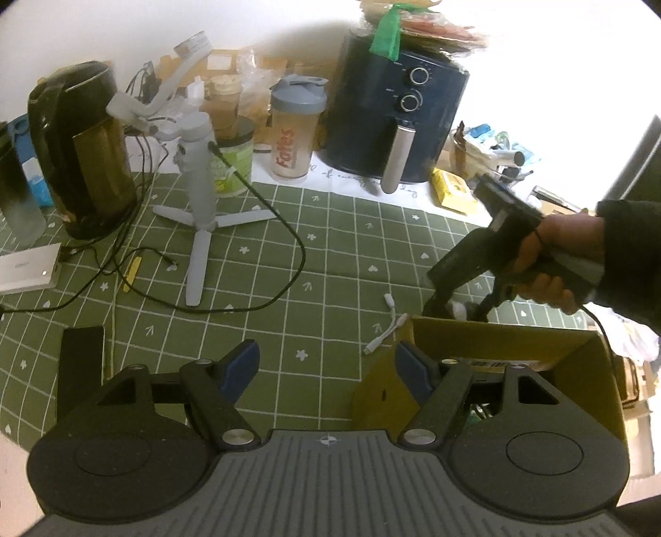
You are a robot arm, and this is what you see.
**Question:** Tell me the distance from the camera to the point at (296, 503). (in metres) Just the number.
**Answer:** 0.042

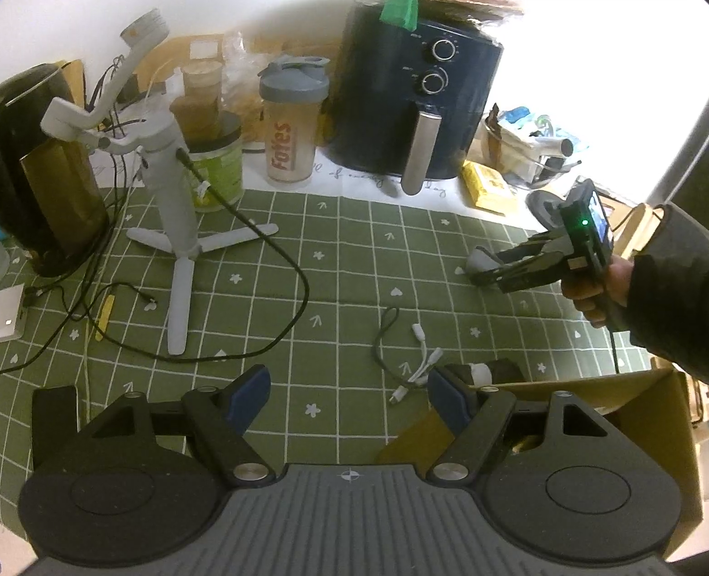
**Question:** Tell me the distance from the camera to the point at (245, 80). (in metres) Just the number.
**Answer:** 0.501

